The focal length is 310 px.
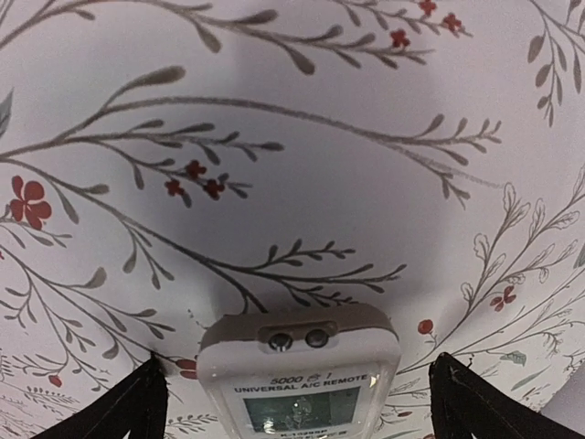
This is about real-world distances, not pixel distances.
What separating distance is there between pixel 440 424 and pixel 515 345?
0.065 m

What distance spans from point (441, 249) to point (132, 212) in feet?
0.260

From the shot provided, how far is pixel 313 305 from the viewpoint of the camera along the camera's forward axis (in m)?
0.083

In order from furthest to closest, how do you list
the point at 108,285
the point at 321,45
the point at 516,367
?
the point at 516,367 → the point at 108,285 → the point at 321,45

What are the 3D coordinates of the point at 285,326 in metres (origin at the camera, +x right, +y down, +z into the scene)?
(-0.002, 0.025, 0.069)

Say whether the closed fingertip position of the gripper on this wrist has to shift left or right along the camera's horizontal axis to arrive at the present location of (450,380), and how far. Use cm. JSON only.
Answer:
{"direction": "right", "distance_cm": 4.6}

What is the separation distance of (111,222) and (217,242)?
27mm

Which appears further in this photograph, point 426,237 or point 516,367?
point 516,367

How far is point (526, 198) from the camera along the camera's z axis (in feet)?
0.243

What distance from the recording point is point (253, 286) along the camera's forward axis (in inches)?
3.10

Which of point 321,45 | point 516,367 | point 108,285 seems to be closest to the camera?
point 321,45

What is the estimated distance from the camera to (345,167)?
6.6 centimetres

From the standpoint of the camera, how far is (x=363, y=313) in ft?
0.257

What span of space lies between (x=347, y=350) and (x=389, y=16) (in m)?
0.072

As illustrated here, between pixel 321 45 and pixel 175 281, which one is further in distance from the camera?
pixel 175 281

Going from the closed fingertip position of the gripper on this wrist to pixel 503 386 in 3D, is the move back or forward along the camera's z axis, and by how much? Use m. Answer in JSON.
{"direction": "forward", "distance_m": 0.041}

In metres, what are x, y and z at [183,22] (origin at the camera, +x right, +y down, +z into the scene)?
(-0.021, -0.037, 0.049)

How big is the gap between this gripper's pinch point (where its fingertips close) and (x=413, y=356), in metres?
0.044

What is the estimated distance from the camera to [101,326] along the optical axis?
8.2 centimetres

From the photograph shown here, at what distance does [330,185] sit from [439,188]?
0.090 ft

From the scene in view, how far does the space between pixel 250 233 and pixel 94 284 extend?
0.161ft

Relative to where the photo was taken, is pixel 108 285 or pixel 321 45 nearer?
pixel 321 45

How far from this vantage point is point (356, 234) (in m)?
0.074

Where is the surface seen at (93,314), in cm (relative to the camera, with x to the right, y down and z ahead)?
(-6.2, 3.0, 8.0)

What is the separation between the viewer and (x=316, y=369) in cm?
6.5

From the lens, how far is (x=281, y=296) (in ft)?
0.266

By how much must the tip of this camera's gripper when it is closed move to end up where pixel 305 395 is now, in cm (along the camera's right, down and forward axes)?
(0.2, -0.8, -2.4)
